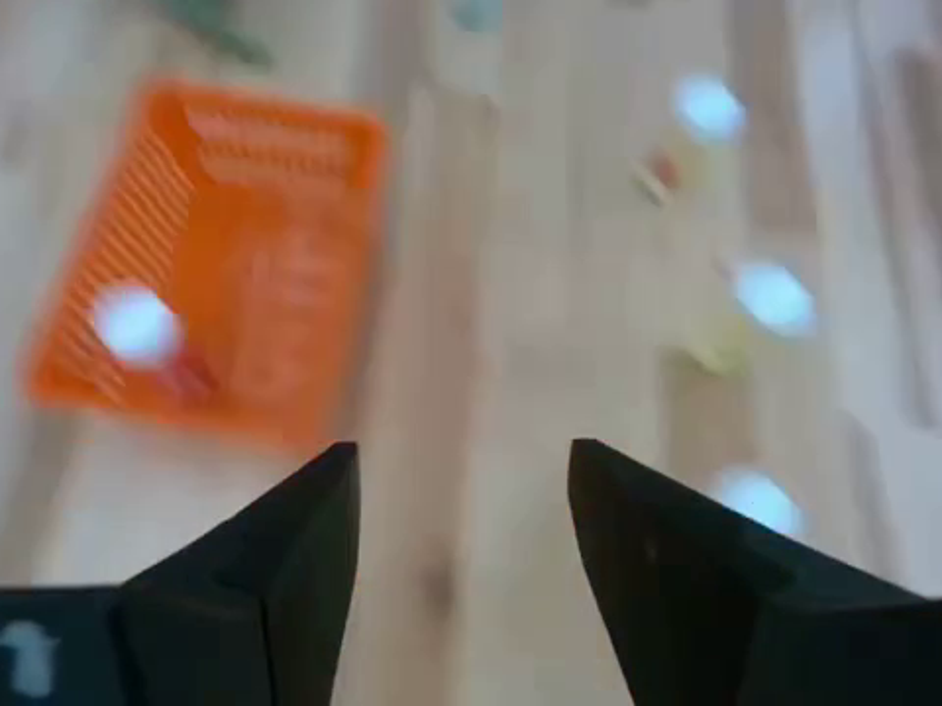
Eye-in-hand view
The gripper must shift which way to line up with the basket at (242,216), left or right? left
teleop check: sideways distance from claw to the bottle (cm)? Leave out the unit. Use signs: + is right. -11.3
What depth does the camera see the basket at (cm)? Leave out the unit. 32.3
What distance separates the bottle from the camera (cm)? Leave out the unit. 23.4
camera view, up or down, to get the fingers pointed at the basket up
